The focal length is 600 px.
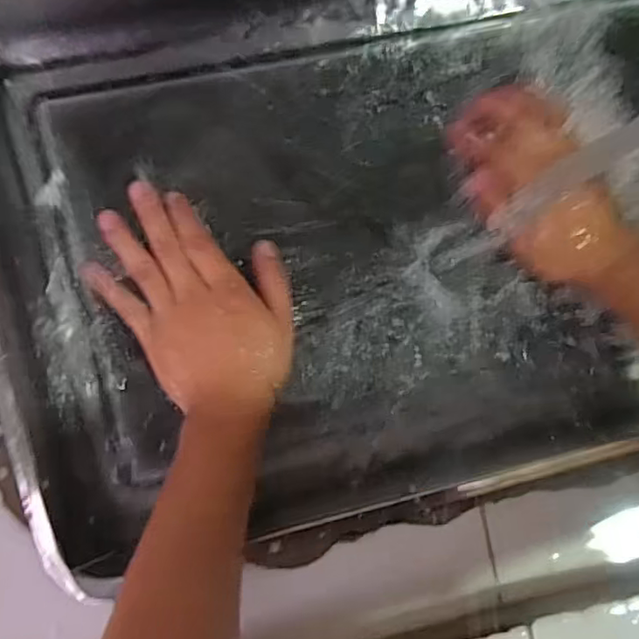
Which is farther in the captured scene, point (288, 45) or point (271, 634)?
point (288, 45)

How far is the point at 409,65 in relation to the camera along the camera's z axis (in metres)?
0.459

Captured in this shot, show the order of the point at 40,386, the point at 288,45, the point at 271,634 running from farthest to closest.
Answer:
1. the point at 288,45
2. the point at 40,386
3. the point at 271,634

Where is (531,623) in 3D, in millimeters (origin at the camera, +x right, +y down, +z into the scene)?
(142, 205, 391)

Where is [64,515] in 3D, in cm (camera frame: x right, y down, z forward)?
(-17.4, 13.5, 40.2)

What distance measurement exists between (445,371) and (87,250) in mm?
275

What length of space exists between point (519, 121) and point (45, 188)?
0.338m

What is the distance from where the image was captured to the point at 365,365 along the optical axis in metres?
0.450

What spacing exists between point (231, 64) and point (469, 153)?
186 millimetres

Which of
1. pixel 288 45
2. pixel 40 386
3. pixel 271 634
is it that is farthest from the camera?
pixel 288 45

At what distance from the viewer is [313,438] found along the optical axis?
1.415 feet

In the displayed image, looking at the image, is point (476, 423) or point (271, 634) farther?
point (476, 423)

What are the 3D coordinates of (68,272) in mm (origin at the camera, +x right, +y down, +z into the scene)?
(-176, -31, 424)

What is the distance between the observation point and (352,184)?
45.6 centimetres

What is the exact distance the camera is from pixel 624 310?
43.4cm

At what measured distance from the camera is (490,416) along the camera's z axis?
0.452 meters

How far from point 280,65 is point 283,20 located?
29mm

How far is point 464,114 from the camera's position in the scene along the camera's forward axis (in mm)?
453

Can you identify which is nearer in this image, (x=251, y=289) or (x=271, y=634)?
(x=271, y=634)

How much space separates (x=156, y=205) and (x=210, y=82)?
0.100 metres

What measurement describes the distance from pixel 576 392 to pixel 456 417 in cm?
9.6

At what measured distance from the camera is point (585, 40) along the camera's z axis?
0.433m

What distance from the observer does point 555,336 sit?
17.95 inches
